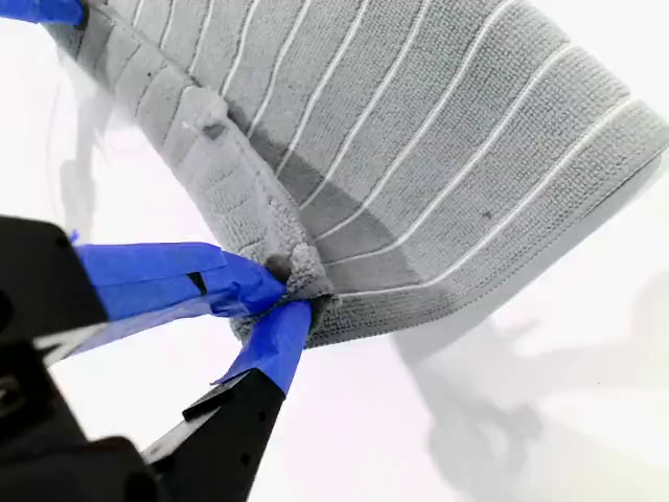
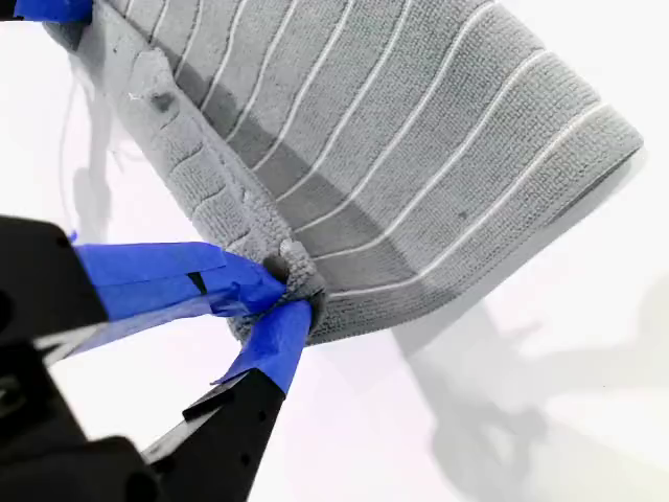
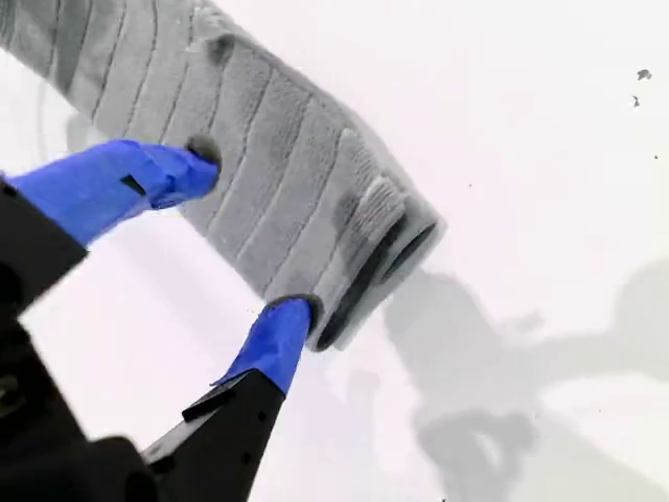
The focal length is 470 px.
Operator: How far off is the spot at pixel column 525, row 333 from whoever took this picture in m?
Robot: about 0.189 m
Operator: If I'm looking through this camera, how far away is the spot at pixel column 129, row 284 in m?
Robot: about 0.290 m
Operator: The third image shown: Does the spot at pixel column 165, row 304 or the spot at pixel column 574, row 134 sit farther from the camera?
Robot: the spot at pixel column 165, row 304
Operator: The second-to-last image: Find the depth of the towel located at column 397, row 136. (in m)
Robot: about 0.170 m
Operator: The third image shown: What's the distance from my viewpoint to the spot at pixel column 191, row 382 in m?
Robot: about 0.274 m
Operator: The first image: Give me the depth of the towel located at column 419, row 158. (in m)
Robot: about 0.165 m
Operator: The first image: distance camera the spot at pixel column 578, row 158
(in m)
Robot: about 0.135 m
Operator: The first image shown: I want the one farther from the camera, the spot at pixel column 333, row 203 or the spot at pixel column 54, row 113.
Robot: the spot at pixel column 54, row 113
